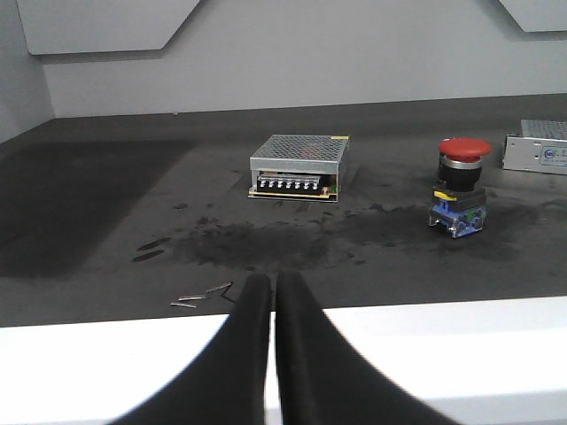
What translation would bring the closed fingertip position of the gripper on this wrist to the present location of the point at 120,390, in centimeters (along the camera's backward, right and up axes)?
(-8.2, -7.1, -6.0)

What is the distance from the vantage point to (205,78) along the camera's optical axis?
3.010 feet

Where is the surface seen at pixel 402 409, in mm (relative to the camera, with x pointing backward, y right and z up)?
(-62, 18, -30)

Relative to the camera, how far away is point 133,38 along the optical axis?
86.0 centimetres

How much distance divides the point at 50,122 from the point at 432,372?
0.891 meters

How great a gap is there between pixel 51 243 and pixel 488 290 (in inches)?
13.99

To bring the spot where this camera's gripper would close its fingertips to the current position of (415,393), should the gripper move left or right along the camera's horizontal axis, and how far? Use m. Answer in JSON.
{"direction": "right", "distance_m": 0.061}

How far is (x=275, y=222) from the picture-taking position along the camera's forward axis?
41.2 centimetres

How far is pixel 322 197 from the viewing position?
0.450m

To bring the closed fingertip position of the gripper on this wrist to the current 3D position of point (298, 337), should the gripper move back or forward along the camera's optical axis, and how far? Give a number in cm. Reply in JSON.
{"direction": "back", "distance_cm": 3.6}

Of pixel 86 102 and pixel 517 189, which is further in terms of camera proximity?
pixel 86 102

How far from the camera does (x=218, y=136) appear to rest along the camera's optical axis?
72.7cm

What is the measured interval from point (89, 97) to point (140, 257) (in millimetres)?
675

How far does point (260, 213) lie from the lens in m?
0.430

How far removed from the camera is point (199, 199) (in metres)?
0.473

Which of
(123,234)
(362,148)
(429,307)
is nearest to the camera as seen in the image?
(429,307)

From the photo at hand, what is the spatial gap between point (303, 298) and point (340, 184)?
1.265 feet

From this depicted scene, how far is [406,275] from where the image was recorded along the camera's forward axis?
319 mm

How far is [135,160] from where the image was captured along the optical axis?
620 mm

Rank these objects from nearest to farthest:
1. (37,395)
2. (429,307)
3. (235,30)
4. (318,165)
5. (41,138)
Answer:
(37,395), (429,307), (318,165), (41,138), (235,30)

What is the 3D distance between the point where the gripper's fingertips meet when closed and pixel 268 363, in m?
0.059

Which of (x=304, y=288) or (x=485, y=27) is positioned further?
(x=485, y=27)

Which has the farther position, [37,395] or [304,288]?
[37,395]

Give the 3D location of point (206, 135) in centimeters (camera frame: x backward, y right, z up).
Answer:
(-74.3, -11.4, 10.0)

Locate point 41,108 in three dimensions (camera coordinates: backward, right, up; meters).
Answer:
(-0.880, -0.463, 0.170)

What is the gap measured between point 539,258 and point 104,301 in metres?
0.321

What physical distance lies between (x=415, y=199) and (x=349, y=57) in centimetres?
54.7
